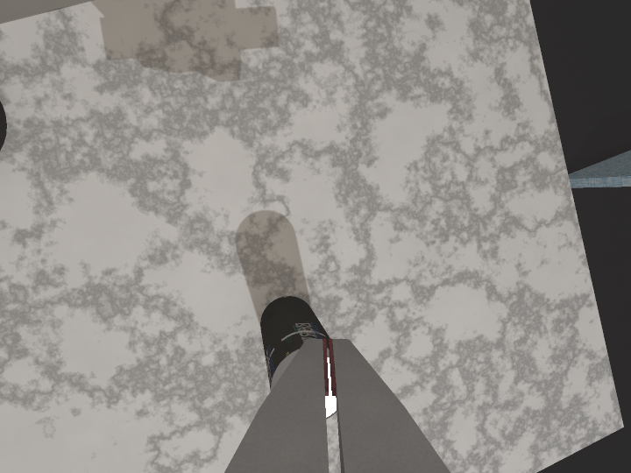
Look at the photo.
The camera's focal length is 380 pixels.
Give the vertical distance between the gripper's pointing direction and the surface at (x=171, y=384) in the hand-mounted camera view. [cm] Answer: Down: 17.1 centimeters.
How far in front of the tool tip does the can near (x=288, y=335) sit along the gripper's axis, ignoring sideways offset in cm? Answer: 10.4 centimeters.
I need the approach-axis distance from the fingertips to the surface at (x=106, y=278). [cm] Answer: 18.1 centimeters.
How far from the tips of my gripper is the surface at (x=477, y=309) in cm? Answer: 32.2 centimeters.
